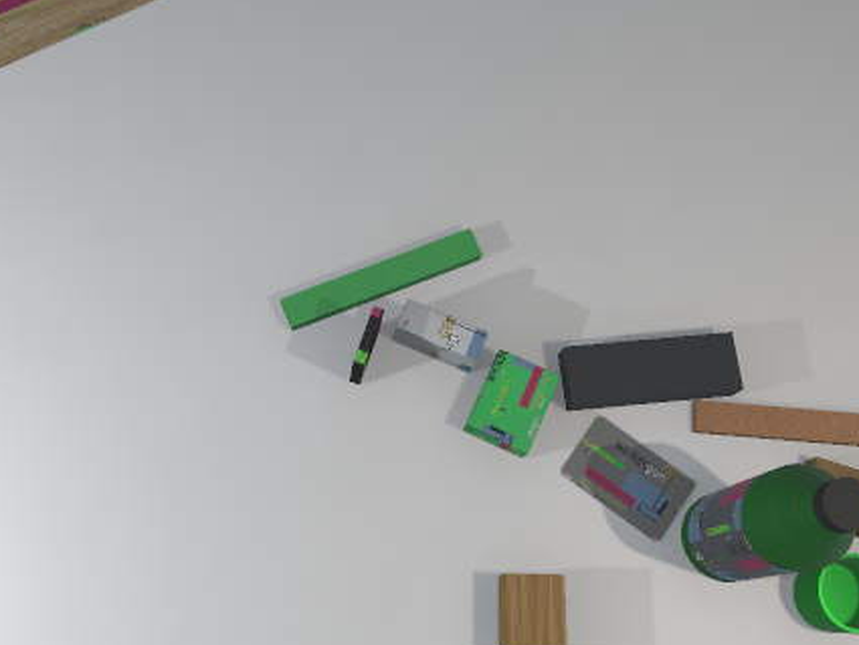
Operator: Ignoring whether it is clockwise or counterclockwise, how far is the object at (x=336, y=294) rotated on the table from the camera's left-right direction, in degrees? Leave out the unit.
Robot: 23
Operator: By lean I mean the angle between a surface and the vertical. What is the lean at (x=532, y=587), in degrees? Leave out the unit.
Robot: 90
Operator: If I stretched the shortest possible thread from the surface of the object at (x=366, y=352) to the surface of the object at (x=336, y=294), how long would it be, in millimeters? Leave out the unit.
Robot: 19
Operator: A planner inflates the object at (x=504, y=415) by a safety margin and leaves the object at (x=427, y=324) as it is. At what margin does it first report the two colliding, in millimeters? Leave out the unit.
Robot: 13
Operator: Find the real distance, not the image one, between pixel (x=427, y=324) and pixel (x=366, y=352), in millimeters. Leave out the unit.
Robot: 55
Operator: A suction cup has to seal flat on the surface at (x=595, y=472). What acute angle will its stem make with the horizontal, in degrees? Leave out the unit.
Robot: 90
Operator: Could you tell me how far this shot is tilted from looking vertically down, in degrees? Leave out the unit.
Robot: 18
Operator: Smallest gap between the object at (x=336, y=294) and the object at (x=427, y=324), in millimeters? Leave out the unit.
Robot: 18
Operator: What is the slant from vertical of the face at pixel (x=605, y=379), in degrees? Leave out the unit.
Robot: 90
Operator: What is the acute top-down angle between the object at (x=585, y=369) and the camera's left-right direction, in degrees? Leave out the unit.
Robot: 7
